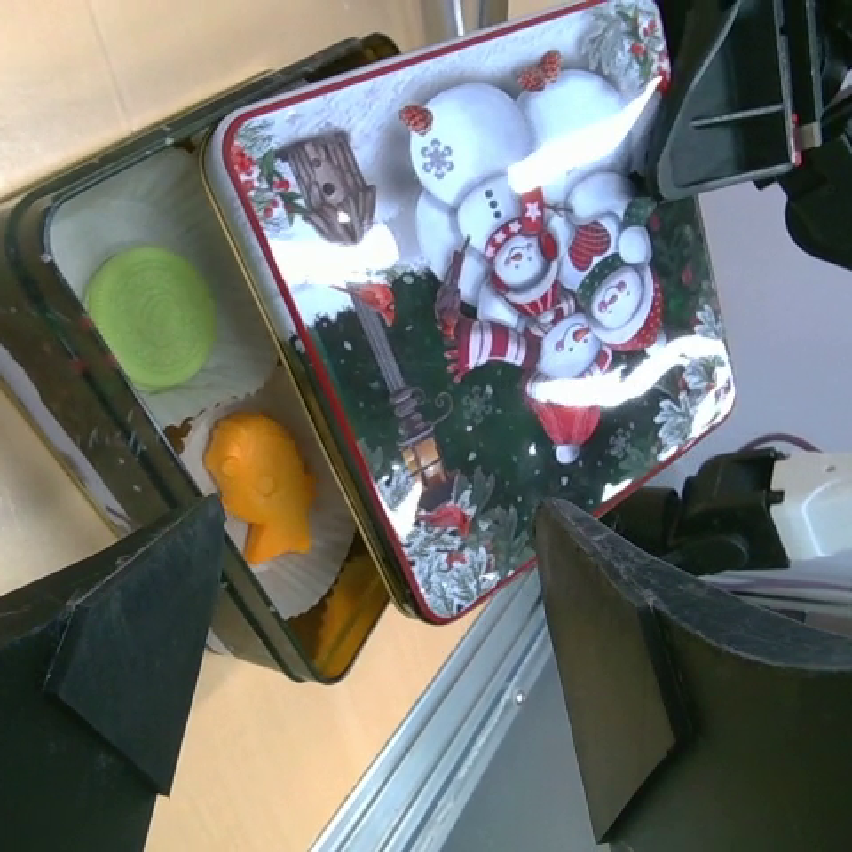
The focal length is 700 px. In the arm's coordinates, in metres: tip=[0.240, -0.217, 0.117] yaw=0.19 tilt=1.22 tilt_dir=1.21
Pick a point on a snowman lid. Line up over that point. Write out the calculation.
Snowman lid: pixel (371, 187)
Going straight down, the gripper lands at: (117, 499)
Offset right in the picture ≈ 0.034 m
Offset up in the picture ≈ 0.089 m
Picture right, in the arm's axes = (cos(yaw), sin(yaw)) = (cos(0.19), sin(0.19)) = (0.982, 0.189)
Picture up, in the arm's axes = (-sin(yaw), cos(yaw)) = (-0.189, 0.982)
Move = offset right * picture right + offset up * picture up = 0.034 * (0.982, 0.189) + 0.089 * (-0.189, 0.982) = (0.017, 0.094) m
Goal = tip + move = (0.240, -0.217) + (0.017, 0.094) = (0.257, -0.123) m
Distance to move = sqrt(0.017^2 + 0.094^2) = 0.096 m
Lined up before moving (within 0.02 m)? 0.096 >= 0.02, so no
